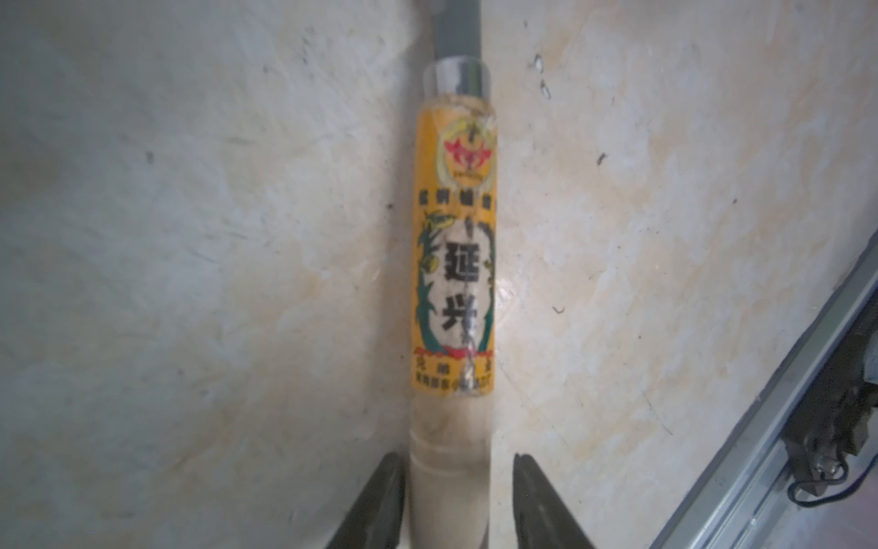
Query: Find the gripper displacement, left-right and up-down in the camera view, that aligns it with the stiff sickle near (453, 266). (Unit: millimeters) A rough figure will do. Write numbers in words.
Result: right by one millimetre, up by sixty-one millimetres
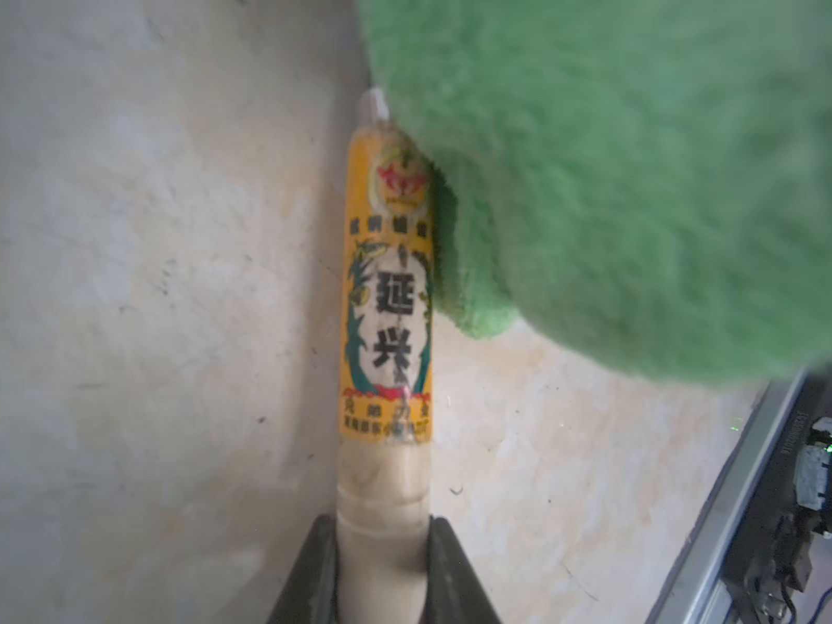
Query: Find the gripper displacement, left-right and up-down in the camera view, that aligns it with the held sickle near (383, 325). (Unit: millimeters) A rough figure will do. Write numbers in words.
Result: right by three millimetres, up by fifty-five millimetres
